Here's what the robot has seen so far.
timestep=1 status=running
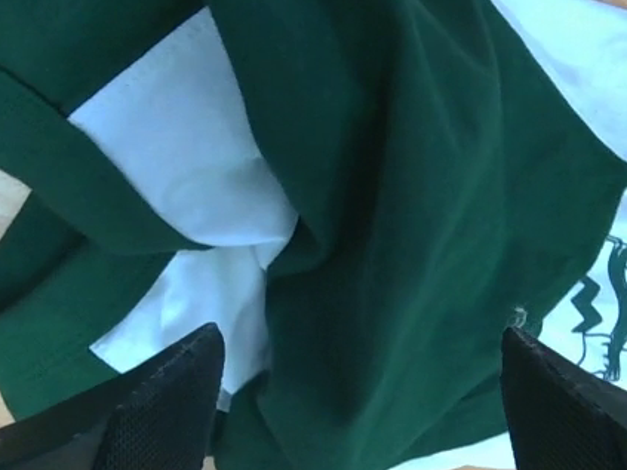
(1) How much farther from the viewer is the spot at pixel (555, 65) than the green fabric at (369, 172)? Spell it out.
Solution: Seven centimetres.
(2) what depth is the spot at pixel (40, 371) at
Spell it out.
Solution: Nineteen centimetres.
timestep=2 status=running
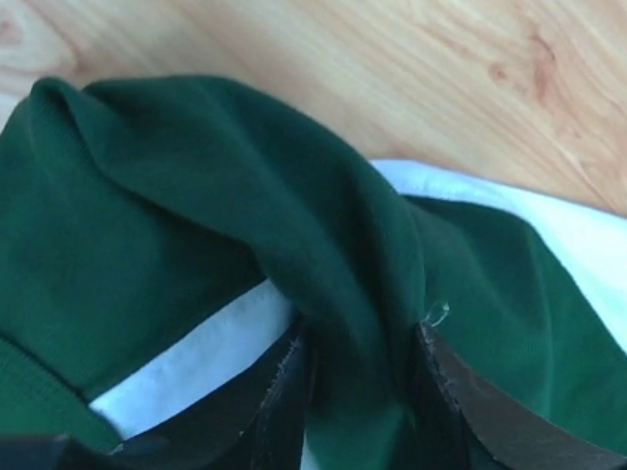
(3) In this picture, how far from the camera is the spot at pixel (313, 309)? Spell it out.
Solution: Fourteen centimetres.
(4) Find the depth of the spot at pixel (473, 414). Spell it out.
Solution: Nine centimetres.
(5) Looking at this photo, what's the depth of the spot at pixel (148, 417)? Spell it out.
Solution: Fourteen centimetres.
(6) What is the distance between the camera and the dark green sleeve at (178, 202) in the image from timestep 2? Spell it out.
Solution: Thirteen centimetres.
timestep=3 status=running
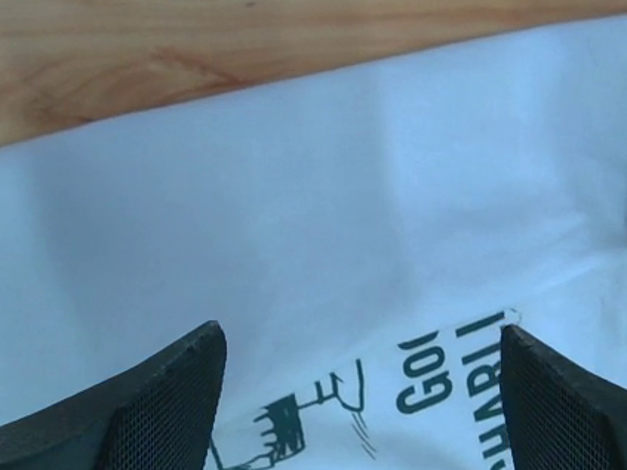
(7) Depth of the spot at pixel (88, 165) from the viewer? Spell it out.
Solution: Twenty-one centimetres.
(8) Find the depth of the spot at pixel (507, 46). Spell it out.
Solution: Twenty-eight centimetres.
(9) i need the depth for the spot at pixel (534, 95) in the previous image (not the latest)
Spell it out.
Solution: Twenty-two centimetres.
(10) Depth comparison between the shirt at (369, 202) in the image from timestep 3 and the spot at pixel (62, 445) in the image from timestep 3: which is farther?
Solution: The shirt at (369, 202) in the image from timestep 3.
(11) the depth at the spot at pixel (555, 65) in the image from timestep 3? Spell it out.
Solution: Twenty-nine centimetres.
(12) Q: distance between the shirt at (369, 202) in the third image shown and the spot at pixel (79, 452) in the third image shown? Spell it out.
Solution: Nineteen centimetres.
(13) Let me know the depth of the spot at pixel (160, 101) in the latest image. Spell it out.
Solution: Twenty-three centimetres.
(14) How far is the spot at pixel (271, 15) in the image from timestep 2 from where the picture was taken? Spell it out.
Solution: Eighteen centimetres.
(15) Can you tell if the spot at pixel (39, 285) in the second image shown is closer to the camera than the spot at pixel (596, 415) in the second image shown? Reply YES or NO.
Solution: YES.
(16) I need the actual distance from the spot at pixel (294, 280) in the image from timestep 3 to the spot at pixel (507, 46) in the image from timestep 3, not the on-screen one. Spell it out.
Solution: Fifteen centimetres.
